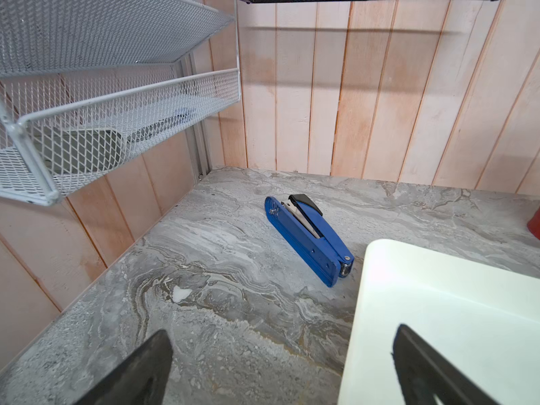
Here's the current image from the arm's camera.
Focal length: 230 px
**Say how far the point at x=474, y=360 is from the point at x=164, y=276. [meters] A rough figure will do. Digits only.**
0.30

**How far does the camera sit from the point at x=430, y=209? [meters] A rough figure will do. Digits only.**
0.34

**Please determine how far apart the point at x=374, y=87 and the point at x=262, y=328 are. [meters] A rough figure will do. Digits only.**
0.40

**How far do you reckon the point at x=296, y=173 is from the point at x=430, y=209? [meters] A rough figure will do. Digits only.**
0.24

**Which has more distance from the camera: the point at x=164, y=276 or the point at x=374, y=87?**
point at x=374, y=87

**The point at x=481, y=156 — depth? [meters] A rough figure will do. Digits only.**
0.39

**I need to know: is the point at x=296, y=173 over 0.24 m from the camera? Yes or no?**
yes

